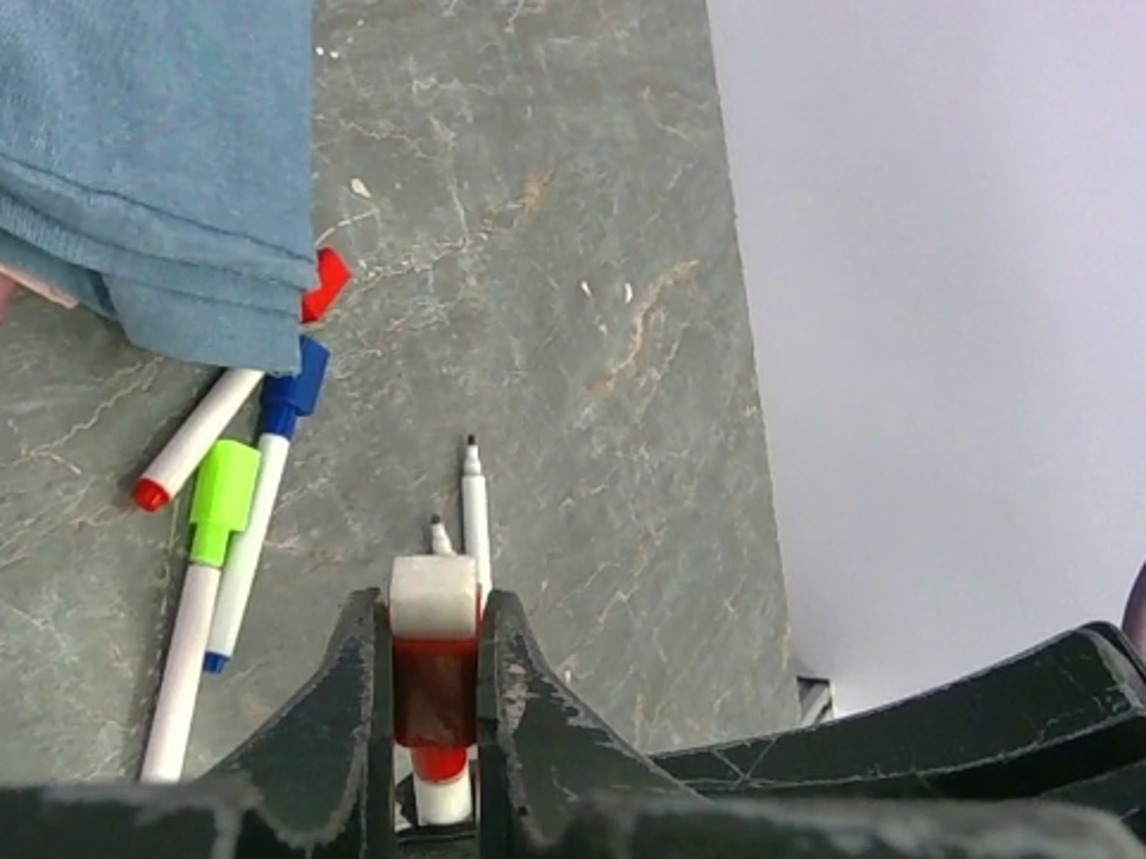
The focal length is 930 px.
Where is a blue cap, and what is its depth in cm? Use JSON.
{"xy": [288, 398], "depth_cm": 27.6}
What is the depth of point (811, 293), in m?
0.65
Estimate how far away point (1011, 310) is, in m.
0.59
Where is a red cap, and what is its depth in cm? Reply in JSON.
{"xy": [331, 267], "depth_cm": 29.3}
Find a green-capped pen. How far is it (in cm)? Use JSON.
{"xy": [227, 479], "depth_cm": 25.6}
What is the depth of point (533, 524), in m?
0.40
